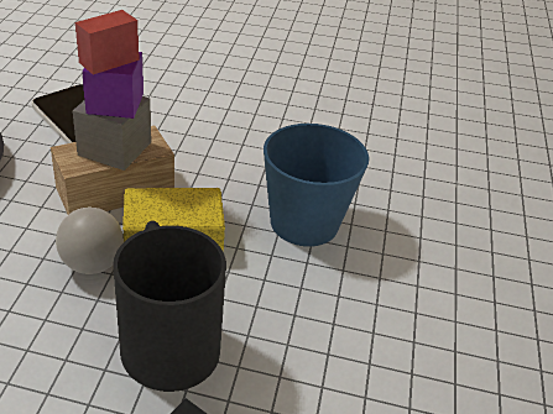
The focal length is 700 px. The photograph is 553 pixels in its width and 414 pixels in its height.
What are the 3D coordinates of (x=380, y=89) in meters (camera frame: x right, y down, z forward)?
(0.125, -0.143, 0.872)

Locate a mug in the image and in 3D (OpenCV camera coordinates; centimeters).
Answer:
(170, 329), at (-7.1, 8.2, 46.1)

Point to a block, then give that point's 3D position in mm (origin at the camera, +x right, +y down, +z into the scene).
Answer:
(113, 135), at (-142, -63, 600)

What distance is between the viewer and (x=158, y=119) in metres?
0.78

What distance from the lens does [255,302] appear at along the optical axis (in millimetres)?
583

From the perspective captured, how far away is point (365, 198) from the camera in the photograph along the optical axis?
705mm

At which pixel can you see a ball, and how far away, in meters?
[88,240], 0.551 meters

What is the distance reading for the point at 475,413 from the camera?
0.52 metres

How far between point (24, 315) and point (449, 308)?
35.1 cm

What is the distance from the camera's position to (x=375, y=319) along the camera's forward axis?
582mm

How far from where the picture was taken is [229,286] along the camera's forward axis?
23.38 inches

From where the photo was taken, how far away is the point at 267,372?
0.53m

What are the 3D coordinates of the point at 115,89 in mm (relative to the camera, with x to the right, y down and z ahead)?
(-135, -99, 579)

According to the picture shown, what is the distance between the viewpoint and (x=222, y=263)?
47.9 centimetres
